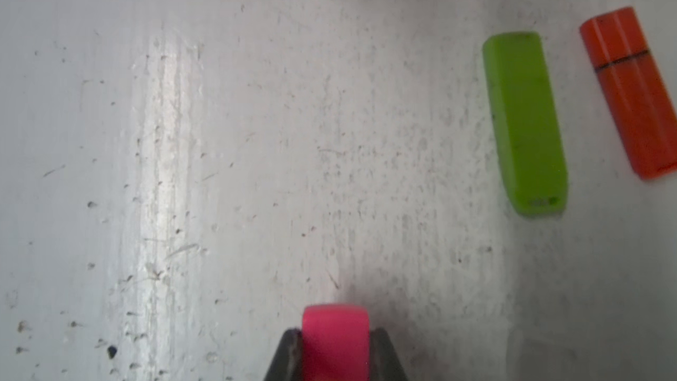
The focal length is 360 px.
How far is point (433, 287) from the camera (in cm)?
12.1
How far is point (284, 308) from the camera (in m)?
0.12
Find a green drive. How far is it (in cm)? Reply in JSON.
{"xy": [525, 124], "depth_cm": 11.9}
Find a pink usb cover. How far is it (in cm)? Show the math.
Position in the image: (334, 346)
Edges: (303, 345), (369, 345)
Apparent size = 369 - 303 = 66 px
Real size ≈ 1.7 cm
Distance = focal length · real size / apparent size = 360 · 1.7 / 66 = 9.3 cm
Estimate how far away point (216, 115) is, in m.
0.13
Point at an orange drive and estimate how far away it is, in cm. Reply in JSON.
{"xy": [633, 90], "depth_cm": 12.2}
